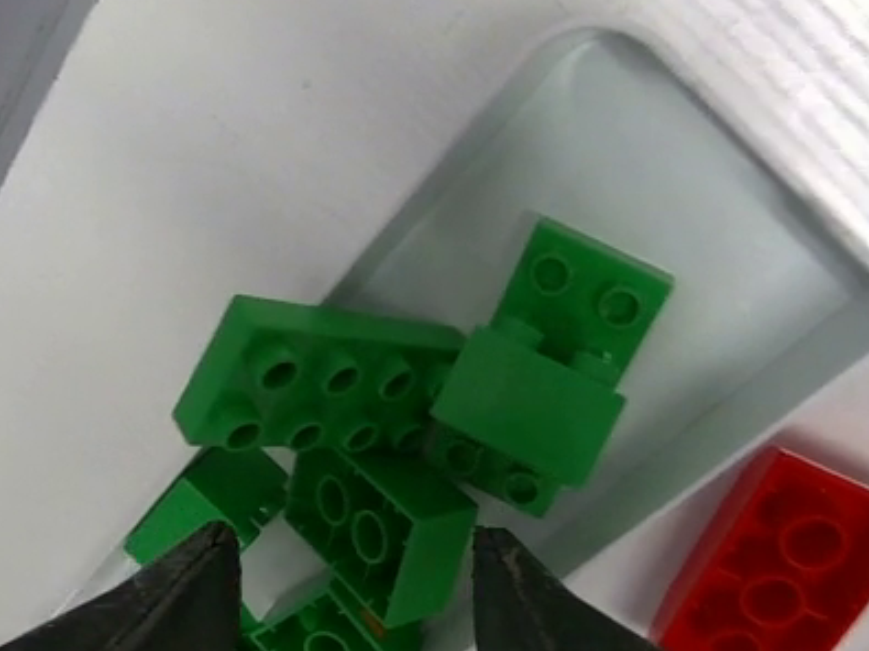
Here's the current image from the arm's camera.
<question>To guard the red lego at (804,544) against a sideways collision with the green lego at (291,374), on which side of the red lego at (804,544) should a bumper go, left or right? Answer in JSON.</question>
<answer>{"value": "left"}</answer>
<question>In a pixel editor, which arrow, right or left, would you hold to drag a marker placed on the green lego at (291,374) over to the red lego at (804,544)? Answer in JSON.</question>
<answer>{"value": "right"}</answer>
